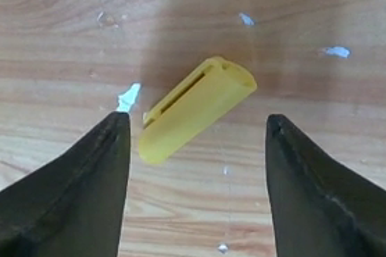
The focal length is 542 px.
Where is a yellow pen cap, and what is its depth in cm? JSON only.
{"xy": [194, 107], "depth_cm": 15.4}
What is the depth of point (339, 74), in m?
0.150
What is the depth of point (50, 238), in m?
0.072
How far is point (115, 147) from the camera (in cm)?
12.6
